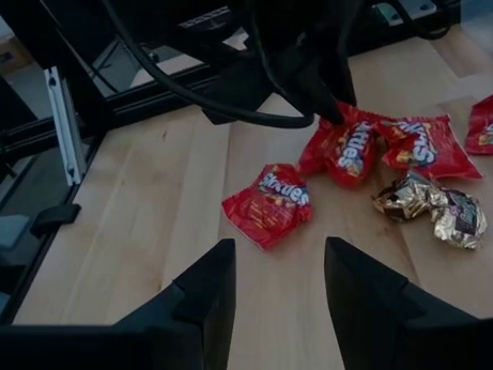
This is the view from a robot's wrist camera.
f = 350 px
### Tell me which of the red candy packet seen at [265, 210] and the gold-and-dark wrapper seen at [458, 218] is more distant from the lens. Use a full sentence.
In this photo, of the red candy packet seen at [265, 210] and the gold-and-dark wrapper seen at [458, 218], the more distant one is the red candy packet.

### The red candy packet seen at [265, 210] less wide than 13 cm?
yes

